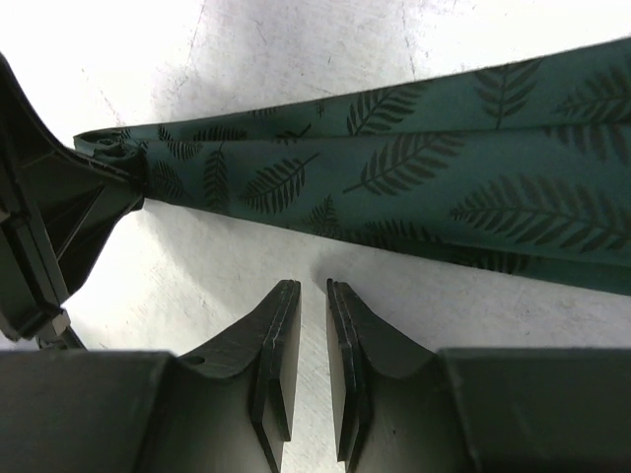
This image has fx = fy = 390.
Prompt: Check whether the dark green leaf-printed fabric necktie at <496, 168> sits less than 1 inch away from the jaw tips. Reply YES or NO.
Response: NO

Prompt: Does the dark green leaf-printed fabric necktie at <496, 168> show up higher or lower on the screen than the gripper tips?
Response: higher

